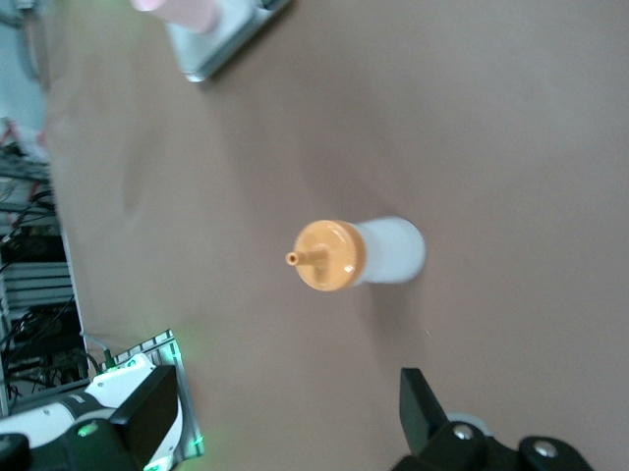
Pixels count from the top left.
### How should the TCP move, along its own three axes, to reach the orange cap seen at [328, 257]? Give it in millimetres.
right 20, up 32, forward 116

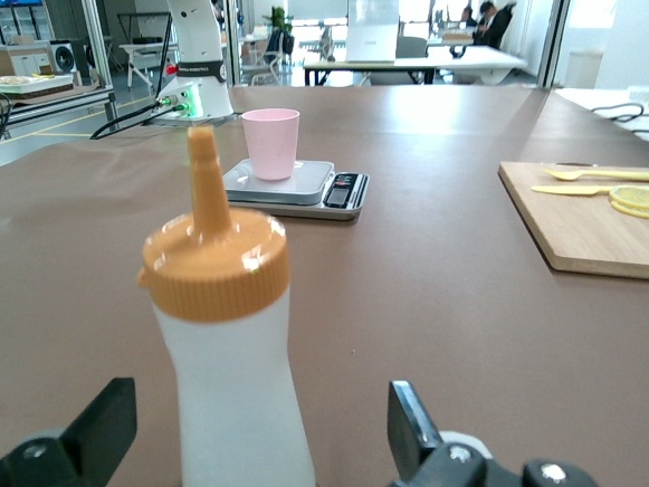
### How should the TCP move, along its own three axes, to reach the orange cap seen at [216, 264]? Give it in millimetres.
left 14, up 52, back 19

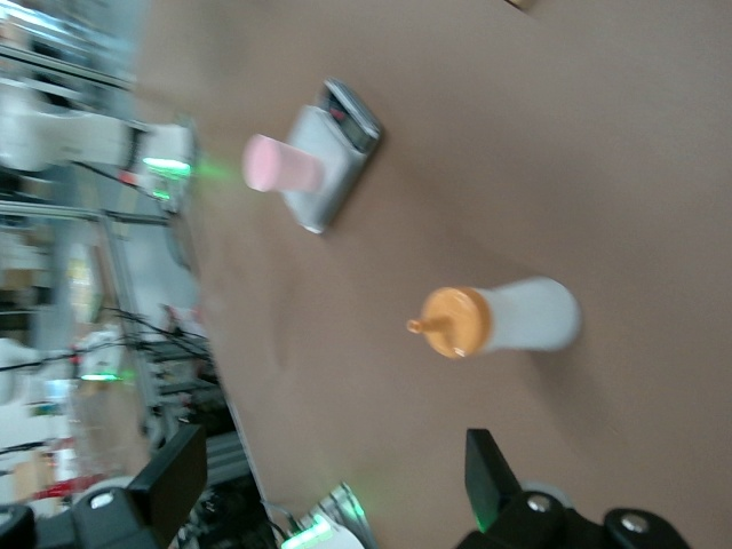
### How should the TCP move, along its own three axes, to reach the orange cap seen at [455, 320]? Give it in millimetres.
right 78, up 6, forward 172

